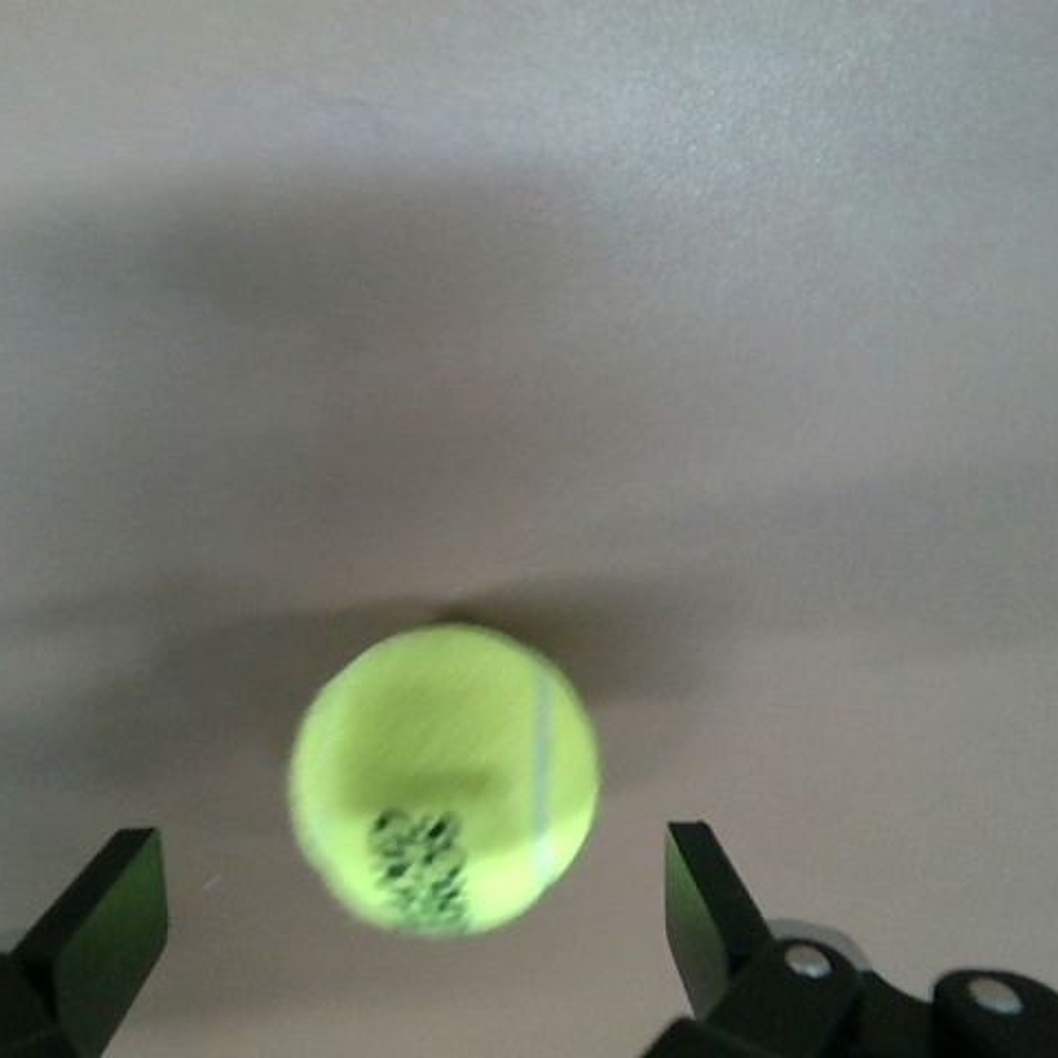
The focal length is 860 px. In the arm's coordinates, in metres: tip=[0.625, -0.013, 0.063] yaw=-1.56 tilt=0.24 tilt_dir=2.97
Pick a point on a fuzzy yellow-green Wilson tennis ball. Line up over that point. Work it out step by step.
Fuzzy yellow-green Wilson tennis ball: at (446, 759)
Where the gripper would land: (419, 818)
Gap right in the picture ≈ 0.005 m
Gap up in the picture ≈ 0.009 m
Picture right, in the arm's axes = (cos(yaw), sin(yaw)) = (cos(-1.56), sin(-1.56)) = (0.011, -1.000)
Picture up, in the arm's axes = (-sin(yaw), cos(yaw)) = (1.000, 0.011)
Move = gap right × picture right + gap up × picture up = 0.005 × (0.011, -1.000) + 0.009 × (1.000, 0.011) = (0.009, -0.005) m
Goal = tip + move = (0.625, -0.013) + (0.009, -0.005) = (0.634, -0.018) m
Distance to move = √(0.009² + (-0.005)²) = 0.010 m
Lined up already (within 0.02 m)? 0.010 < 0.02, so yes
